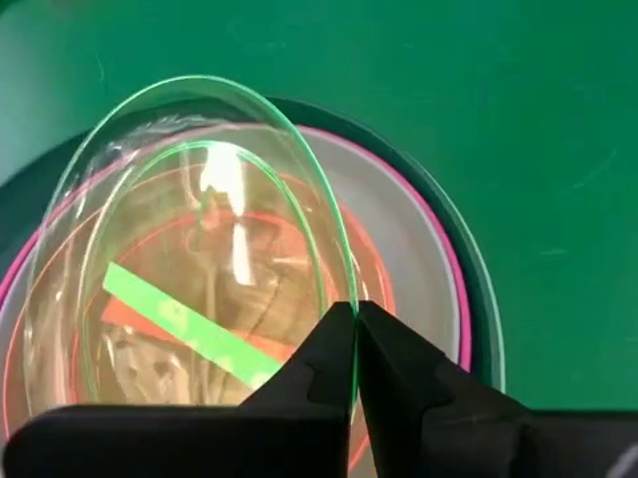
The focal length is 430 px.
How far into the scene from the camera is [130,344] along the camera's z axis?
6.41 inches

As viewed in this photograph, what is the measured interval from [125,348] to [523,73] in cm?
25.2

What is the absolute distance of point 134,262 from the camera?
17.2cm

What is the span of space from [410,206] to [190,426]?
0.159 metres

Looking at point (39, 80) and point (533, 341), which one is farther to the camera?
point (39, 80)

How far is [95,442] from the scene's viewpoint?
3.5 cm

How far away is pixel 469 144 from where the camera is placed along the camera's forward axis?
0.235 m

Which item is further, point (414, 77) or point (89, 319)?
point (414, 77)

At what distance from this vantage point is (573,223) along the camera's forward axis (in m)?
0.204

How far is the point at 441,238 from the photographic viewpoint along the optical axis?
0.176 meters

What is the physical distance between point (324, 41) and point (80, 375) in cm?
24.7

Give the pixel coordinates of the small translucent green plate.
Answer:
[201, 227]

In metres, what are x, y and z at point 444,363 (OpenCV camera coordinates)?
(0.021, 0.021, 0.072)

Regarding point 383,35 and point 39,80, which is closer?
point 383,35

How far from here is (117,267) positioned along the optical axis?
172 mm

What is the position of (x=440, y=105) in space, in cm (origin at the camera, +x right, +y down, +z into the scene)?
(7.0, -7.7, 25.0)

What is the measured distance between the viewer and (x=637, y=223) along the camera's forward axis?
0.199m

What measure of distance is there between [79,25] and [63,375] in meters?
0.321
